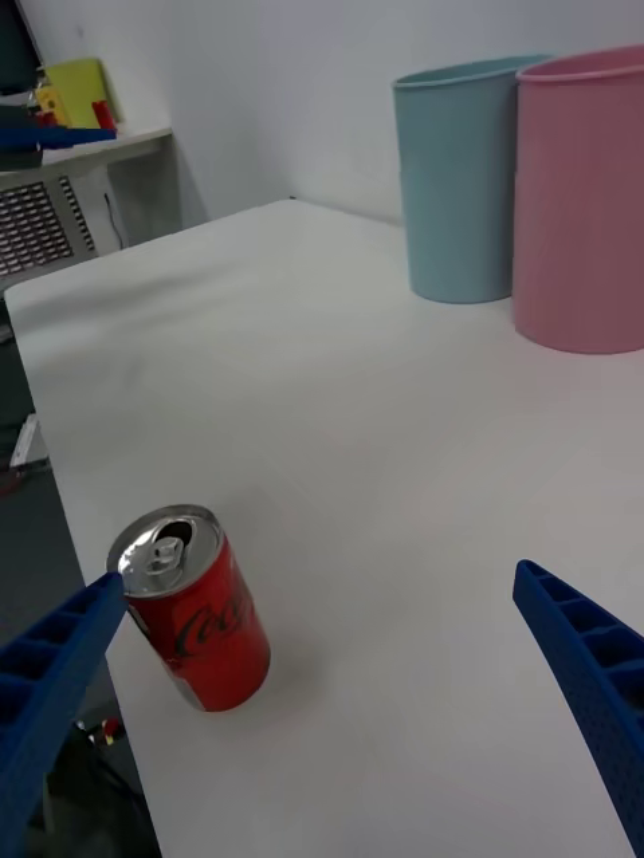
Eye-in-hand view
### At what distance from the camera does the can at (181, 579) appear?
21.5cm

### For my lab report, what is the width of the can at (181, 579)?
4.8cm

